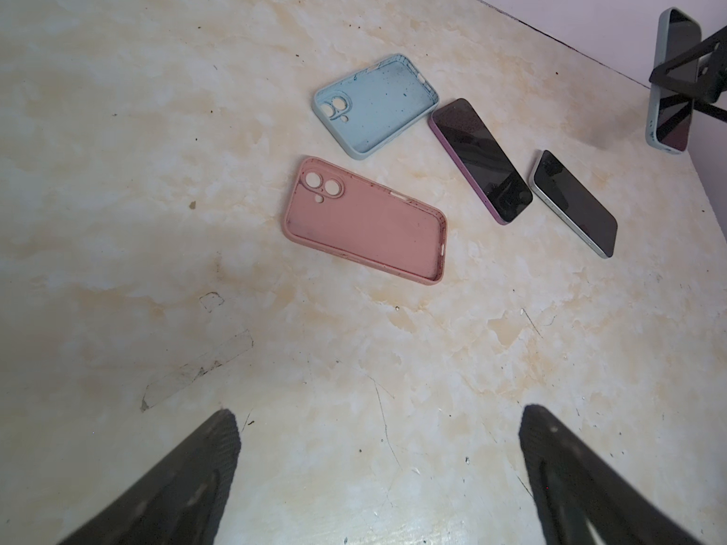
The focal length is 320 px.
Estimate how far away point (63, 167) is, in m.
0.209
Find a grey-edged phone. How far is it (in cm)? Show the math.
Location: (556, 185)
Opposite edges: (535, 166), (615, 243)
Size in pixels = sqrt((615 - 535)^2 + (243 - 166)^2) = 111 px
True size: about 14.7 cm
Distance from the camera = focal length * true size / size in pixels = 320 * 14.7 / 111 = 42.4 cm
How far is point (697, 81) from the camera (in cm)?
31.7
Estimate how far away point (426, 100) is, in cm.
37.2
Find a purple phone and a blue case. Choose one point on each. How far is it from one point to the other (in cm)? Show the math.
Purple phone: at (464, 136), depth: about 36.6 cm
Blue case: at (386, 95), depth: about 34.7 cm
Offset across the image: about 9.8 cm
Depth offset = 36.6 - 34.7 = 1.9 cm
Straight-line distance = sqrt(offset across the image^2 + depth offset^2) = sqrt(9.8^2 + 1.9^2) = 10.0 cm
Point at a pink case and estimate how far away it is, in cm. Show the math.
Location: (367, 224)
Opposite edges: (291, 195), (444, 245)
Size in pixels = sqrt((444 - 291)^2 + (245 - 195)^2) = 161 px
True size: about 15.1 cm
Distance from the camera = focal length * true size / size in pixels = 320 * 15.1 / 161 = 30.0 cm
